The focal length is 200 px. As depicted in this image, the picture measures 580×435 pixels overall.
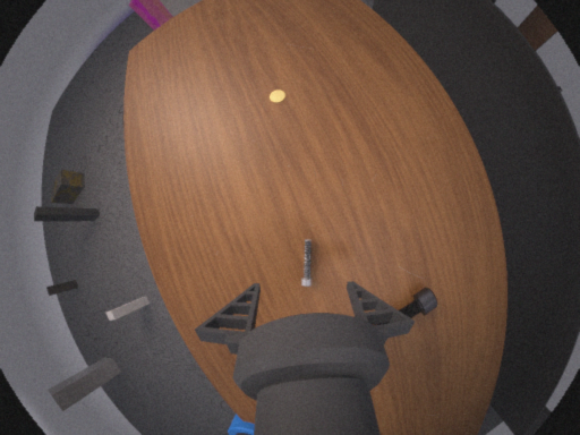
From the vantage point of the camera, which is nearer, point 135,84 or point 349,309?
point 349,309

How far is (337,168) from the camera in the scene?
0.226m

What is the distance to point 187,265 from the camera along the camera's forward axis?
0.253m

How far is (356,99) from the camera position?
0.726 feet

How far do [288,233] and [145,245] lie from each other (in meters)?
0.232

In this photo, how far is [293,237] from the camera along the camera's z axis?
232mm

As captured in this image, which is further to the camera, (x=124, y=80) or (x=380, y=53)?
(x=124, y=80)

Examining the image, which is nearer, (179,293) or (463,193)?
(463,193)

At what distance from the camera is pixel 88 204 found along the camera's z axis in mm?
1340

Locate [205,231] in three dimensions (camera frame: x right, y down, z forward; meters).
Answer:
(-0.110, 0.018, 0.248)

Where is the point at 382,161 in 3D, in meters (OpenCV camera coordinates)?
(0.110, -0.067, 0.218)

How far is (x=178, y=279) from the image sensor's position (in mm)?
255

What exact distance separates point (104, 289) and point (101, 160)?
125.8 centimetres

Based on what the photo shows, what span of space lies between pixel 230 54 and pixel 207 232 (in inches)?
11.23

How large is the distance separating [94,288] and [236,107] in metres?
2.450

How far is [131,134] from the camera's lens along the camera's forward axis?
0.274 meters

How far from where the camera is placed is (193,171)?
25.2 cm

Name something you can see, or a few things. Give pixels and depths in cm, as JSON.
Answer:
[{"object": "coin", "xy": [278, 96], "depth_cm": 23.3}, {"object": "bolt", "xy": [307, 265], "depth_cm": 22.1}]
